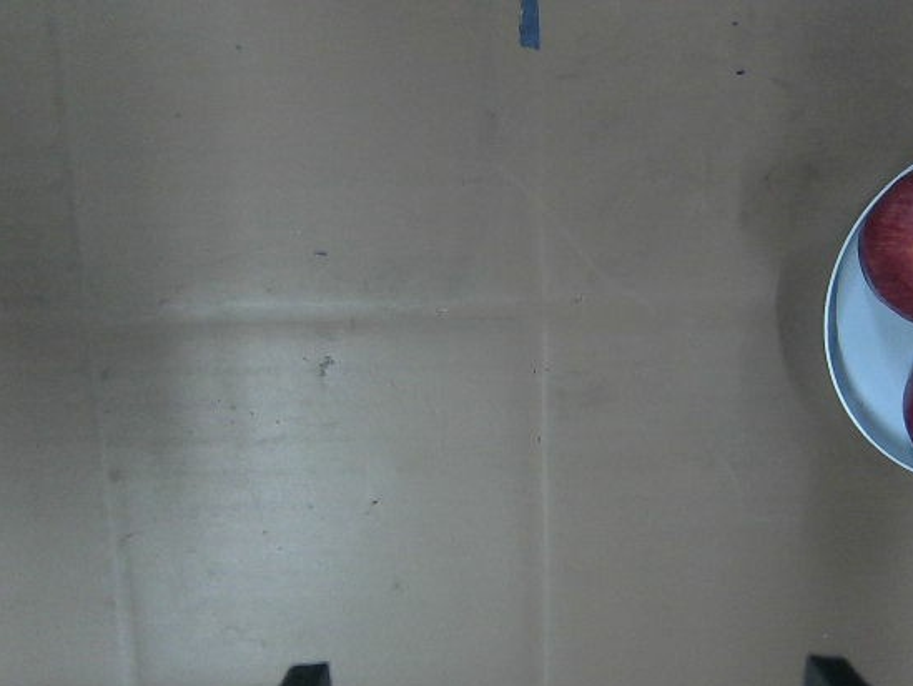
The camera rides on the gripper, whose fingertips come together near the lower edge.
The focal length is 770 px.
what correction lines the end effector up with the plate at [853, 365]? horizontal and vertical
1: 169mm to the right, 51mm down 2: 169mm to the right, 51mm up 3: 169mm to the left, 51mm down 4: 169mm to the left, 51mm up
2
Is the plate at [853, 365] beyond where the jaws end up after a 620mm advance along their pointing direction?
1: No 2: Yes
1
